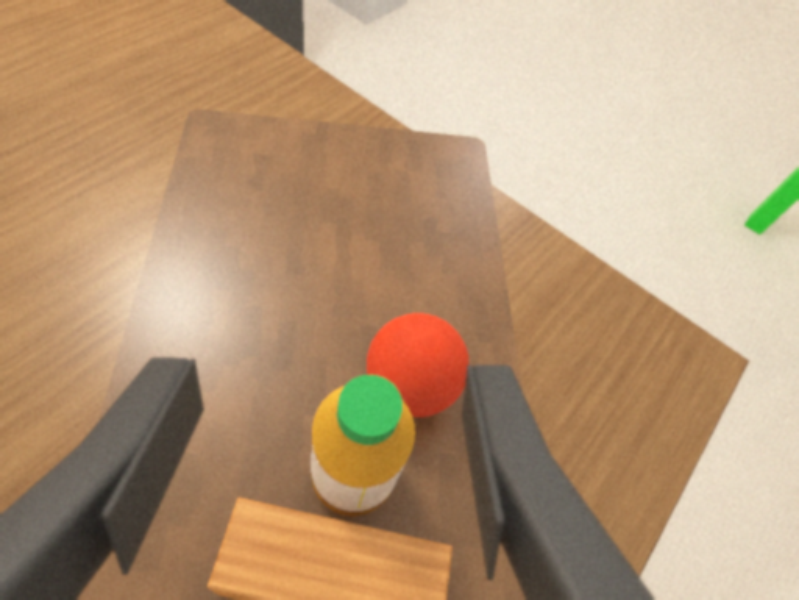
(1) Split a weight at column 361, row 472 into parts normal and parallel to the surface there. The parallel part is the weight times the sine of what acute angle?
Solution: 59 degrees
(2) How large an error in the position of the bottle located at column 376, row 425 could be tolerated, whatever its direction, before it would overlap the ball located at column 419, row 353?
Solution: 1.2 cm
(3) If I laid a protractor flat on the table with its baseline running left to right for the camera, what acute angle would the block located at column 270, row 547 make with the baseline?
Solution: 11 degrees
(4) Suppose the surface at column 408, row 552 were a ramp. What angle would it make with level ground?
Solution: 0 degrees
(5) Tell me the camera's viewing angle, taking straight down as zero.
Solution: 34 degrees
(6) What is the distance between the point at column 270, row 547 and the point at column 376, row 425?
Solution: 9.1 cm
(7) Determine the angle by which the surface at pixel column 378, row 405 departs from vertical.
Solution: 90 degrees
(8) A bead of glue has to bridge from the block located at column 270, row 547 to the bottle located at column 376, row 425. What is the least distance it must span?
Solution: 1.2 cm
